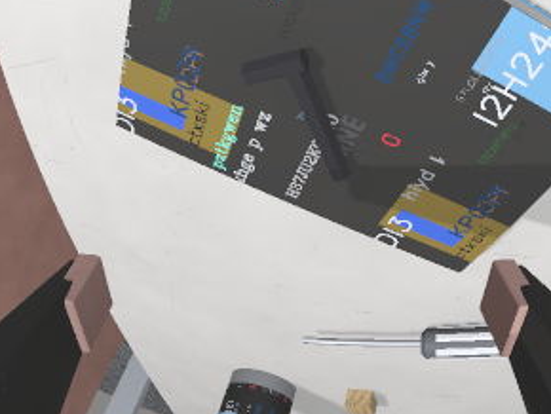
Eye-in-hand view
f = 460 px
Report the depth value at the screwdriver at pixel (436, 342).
0.268 meters
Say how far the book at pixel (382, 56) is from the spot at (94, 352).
0.908 meters
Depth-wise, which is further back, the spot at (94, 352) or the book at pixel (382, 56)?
the spot at (94, 352)
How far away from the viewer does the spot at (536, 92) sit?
0.131 meters
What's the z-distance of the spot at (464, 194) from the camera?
0.171 meters
